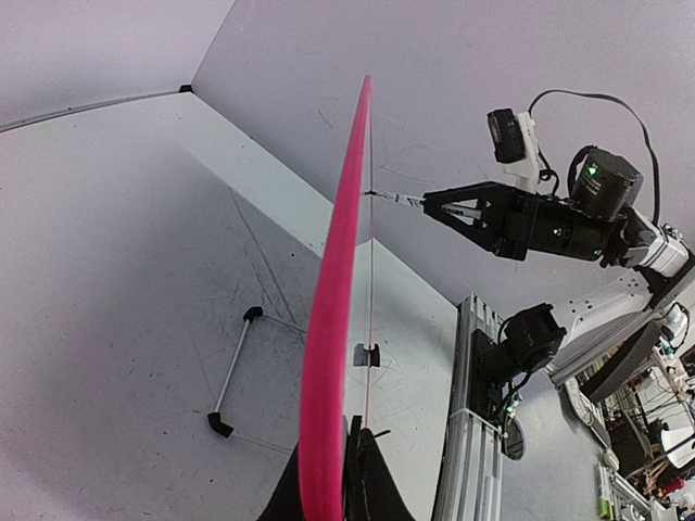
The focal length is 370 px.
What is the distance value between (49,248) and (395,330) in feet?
1.52

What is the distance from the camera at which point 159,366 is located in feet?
0.96

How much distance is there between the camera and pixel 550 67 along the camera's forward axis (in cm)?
50.4

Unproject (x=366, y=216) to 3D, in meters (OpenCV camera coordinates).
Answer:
(0.055, -0.073, 0.725)

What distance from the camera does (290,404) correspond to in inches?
13.77

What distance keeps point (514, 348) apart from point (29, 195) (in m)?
0.68

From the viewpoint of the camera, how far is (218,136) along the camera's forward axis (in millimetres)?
625

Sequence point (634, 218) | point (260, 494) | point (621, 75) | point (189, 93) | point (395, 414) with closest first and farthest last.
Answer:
point (260, 494) → point (634, 218) → point (395, 414) → point (621, 75) → point (189, 93)

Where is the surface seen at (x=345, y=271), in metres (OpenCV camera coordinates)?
(0.001, 0.003, 0.069)

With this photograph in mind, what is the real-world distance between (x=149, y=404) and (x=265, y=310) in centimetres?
18.0

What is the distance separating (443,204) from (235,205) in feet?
0.98

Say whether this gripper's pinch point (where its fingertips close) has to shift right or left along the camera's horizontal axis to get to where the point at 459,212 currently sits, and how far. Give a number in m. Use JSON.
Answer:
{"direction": "right", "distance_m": 0.125}

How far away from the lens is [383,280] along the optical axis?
61.5 cm

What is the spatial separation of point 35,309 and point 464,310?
68.4cm

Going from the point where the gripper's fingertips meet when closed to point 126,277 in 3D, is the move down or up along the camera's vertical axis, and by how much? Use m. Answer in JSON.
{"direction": "up", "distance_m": 0.028}

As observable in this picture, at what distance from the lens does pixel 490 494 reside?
1.260ft

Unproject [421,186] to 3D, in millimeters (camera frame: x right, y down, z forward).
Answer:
(154, -125, 664)

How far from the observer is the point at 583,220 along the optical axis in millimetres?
320

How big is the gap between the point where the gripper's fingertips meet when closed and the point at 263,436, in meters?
0.25

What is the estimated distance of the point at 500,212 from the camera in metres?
0.34

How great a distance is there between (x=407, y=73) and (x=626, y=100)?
15.86 inches

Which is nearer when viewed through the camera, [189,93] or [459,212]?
[459,212]

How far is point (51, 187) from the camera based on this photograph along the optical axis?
332 mm

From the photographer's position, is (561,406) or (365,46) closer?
(365,46)

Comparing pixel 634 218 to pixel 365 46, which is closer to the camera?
pixel 634 218

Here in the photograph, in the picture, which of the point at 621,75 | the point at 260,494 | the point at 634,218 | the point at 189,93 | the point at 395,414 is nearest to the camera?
the point at 260,494

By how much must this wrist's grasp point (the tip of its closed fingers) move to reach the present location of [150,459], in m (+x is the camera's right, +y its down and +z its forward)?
(-0.147, 0.109, 0.138)
